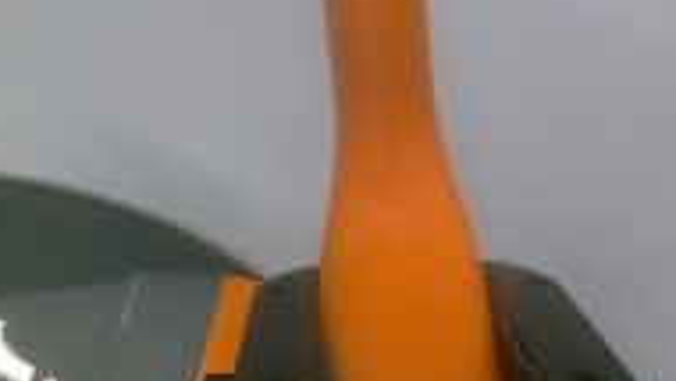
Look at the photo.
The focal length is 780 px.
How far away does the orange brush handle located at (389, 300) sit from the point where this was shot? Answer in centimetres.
9.8 cm
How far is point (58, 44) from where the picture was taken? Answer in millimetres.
235 mm
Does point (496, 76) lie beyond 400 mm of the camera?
No
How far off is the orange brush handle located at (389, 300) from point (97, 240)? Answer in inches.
4.0 in
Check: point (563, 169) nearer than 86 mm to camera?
No
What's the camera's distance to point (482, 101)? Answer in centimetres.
22.2 cm
